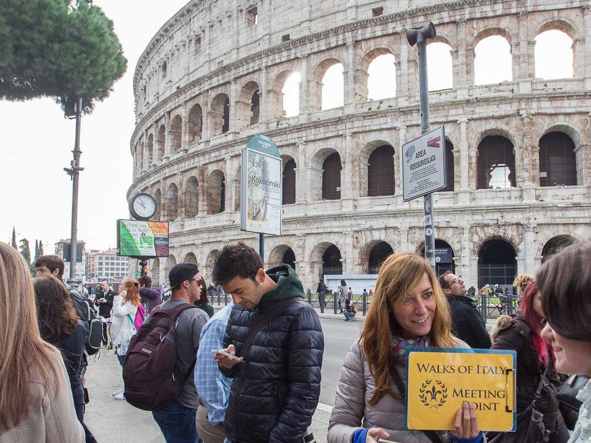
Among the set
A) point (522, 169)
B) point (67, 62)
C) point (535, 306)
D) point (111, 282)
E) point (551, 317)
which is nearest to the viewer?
point (551, 317)

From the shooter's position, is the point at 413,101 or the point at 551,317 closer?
the point at 551,317

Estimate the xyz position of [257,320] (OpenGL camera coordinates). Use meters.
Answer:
(-0.19, -0.53, -2.57)

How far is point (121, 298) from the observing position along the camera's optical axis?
8.82 m

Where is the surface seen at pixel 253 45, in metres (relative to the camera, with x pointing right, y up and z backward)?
(-2.42, 10.63, -31.15)

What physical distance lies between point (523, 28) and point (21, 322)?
1057 inches

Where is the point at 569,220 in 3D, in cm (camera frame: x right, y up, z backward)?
(1258, 3, -2152)

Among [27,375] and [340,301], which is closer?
[27,375]

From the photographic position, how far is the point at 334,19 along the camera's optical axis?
2787cm

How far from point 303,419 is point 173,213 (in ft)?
114

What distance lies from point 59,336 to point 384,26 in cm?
2566

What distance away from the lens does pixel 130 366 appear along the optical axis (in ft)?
11.2

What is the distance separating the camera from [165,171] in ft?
121

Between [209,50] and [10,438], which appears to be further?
[209,50]

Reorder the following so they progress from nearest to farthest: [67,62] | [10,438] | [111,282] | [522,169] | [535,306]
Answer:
[10,438] < [535,306] < [67,62] < [522,169] < [111,282]

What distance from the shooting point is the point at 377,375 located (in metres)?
1.98

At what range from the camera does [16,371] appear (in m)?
1.63

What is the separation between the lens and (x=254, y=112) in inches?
1331

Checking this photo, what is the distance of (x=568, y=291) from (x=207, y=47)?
3583cm

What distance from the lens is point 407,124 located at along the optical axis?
2492 cm

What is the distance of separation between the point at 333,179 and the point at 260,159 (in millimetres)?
19372

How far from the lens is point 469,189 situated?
2316 centimetres

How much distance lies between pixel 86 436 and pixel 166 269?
3271cm
